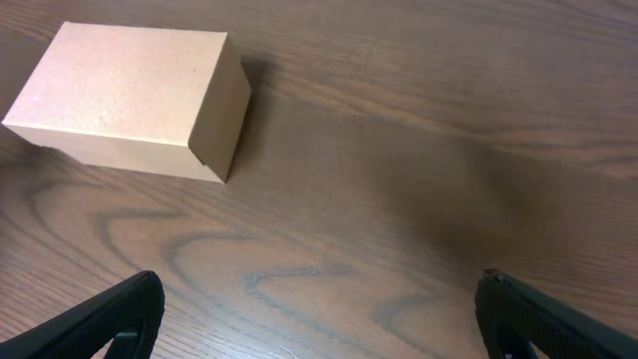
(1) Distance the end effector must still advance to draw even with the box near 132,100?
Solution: 23.2 cm
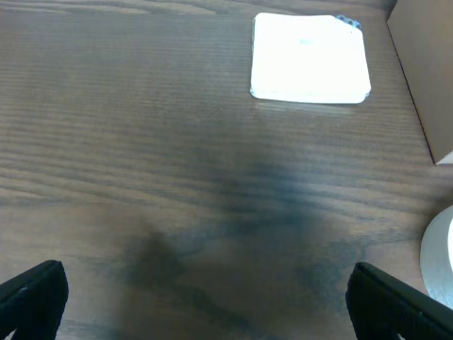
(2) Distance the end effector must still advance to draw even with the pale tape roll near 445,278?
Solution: 3.6 cm
